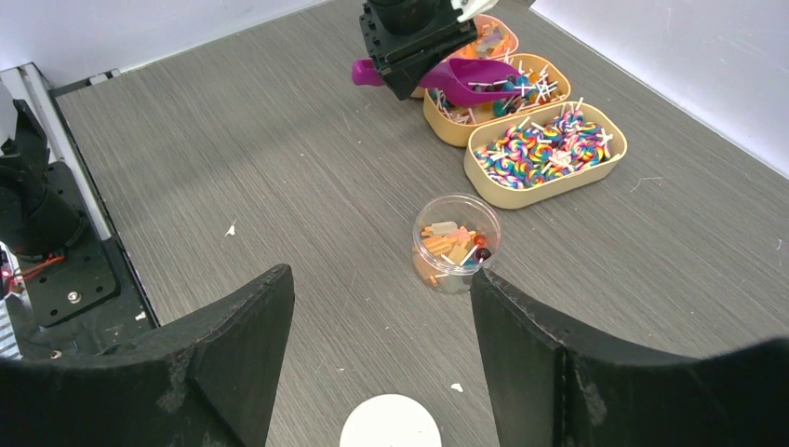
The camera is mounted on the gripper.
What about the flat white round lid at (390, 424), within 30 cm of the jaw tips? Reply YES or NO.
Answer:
YES.
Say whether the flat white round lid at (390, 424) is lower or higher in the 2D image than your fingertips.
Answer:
Lower.
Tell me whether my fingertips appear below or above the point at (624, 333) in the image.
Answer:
Above.
